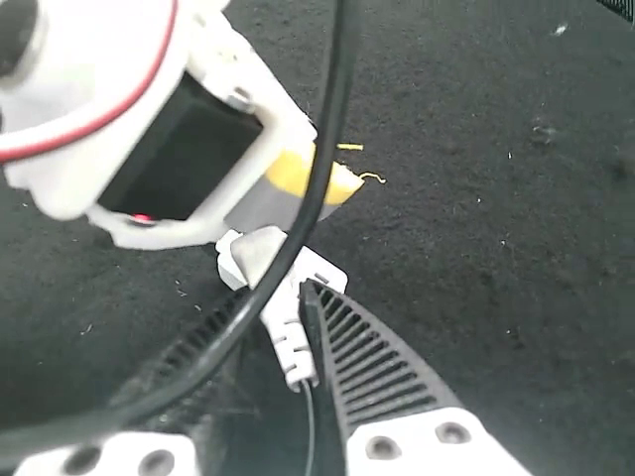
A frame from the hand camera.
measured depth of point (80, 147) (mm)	83
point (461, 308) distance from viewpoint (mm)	206
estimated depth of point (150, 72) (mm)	78
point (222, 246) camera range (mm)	195
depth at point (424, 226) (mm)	227
